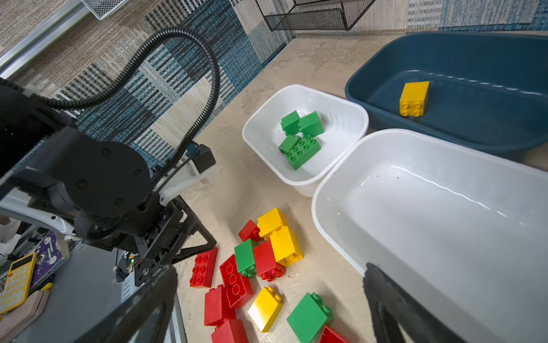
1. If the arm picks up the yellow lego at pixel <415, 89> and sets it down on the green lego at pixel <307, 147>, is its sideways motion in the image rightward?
no
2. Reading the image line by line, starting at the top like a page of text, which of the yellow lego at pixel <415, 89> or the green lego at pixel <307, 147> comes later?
the green lego
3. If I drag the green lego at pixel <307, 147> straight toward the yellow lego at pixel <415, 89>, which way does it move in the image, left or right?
right
